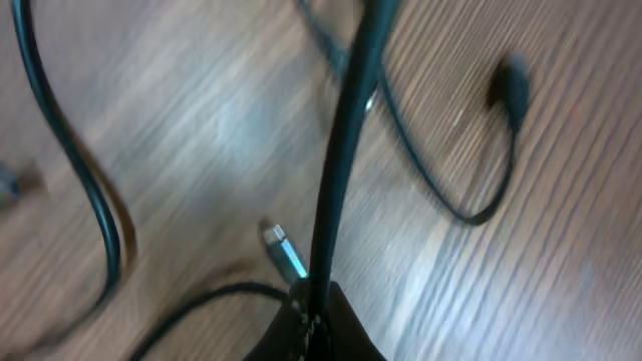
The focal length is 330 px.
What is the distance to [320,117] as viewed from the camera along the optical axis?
157 mm

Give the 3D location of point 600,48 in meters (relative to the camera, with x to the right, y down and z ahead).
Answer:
(0.160, -0.076, 0.185)

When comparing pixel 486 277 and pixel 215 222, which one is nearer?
pixel 215 222

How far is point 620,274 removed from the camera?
0.619ft

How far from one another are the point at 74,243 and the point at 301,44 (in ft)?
0.440

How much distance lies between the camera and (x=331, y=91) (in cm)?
15.8

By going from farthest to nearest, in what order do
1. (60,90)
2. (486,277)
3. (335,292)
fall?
(486,277) > (60,90) > (335,292)

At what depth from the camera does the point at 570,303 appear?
0.600 feet

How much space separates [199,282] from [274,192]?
0.174ft

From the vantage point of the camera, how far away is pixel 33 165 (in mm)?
136

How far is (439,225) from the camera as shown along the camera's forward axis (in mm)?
168

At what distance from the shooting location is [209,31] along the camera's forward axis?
0.148m

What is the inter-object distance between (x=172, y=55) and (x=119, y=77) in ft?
0.079

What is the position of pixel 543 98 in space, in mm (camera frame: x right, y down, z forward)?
(123, -46, 179)

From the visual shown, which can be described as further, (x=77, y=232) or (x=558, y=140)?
(x=558, y=140)

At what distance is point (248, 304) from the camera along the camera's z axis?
151 mm

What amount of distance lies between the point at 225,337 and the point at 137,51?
0.135 m
